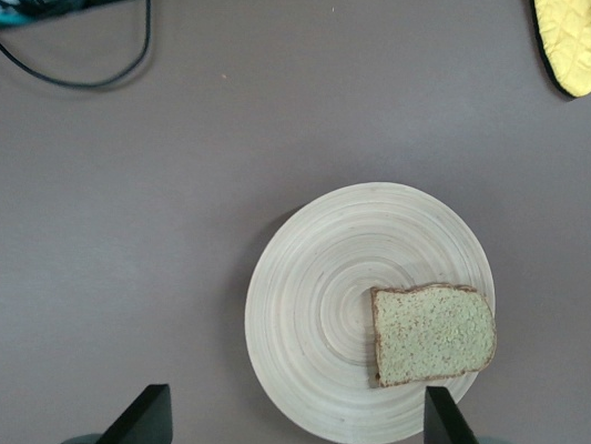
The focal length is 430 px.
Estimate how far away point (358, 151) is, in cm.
52.6
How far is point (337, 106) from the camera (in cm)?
51.6
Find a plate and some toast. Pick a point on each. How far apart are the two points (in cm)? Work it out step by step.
Plate: pixel (311, 311), depth: about 49.8 cm
Toast: pixel (432, 334), depth: about 51.0 cm
Offset in the image plane: about 14.7 cm
Depth offset = 51.0 - 49.8 = 1.2 cm
Straight-line distance = sqrt(offset in the image plane^2 + depth offset^2) = sqrt(14.7^2 + 1.2^2) = 14.7 cm
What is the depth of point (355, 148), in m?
0.525
